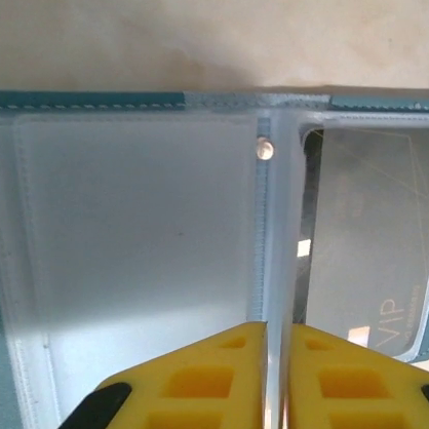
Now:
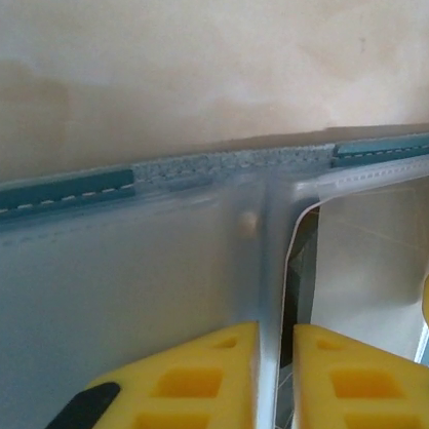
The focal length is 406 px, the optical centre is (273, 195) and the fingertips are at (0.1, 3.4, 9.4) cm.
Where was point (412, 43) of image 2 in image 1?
[427, 43]
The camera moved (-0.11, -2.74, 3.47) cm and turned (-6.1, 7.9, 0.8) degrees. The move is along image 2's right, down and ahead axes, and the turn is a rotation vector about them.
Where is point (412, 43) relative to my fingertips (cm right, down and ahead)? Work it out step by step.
Match in image 1: (427, 43)
Lens distortion: small
Without the rotation = (427, 43) rotated by (6.1, -7.9, -0.8) degrees = (369, -3)
Shift in y = -3 - 43 = -46 px
Pixels from centre = -3 - 195 = -198 px
Depth = (focal length · move down - pixels from centre · move ahead) / shift = (406 · (-2.74) - (-198) · 3.47) / (-46) = (-1112.44 - (-687.06)) / (-46) = -425.38 / (-46) = 9.2 cm
Right of the camera = (x - centre x) · depth / focal length = (412 - 273) · 9.2 / 406 = 3.1 cm
Down from the camera = (y - centre y) · depth / focal length = (43 - 195) · 9.2 / 406 = -3.4 cm
From the fingertips = (right, down, depth) - fingertips = (3.1, -3.4, 9.2) - (0.1, 3.4, 9.4) = (3.0, -6.8, -0.2) cm
Would the fingertips close on that exact spot? no
